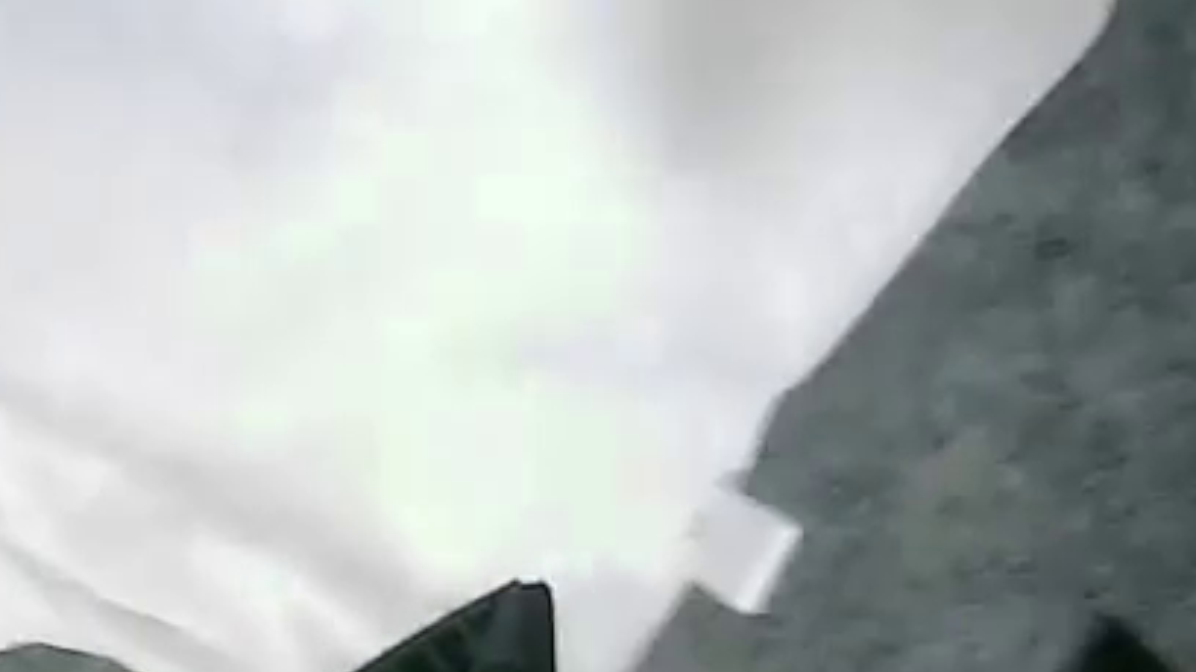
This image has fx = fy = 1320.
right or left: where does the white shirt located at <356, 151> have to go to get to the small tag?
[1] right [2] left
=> 1
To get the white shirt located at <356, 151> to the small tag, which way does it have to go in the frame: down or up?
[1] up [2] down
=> 2
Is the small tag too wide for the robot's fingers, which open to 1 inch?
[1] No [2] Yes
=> 1
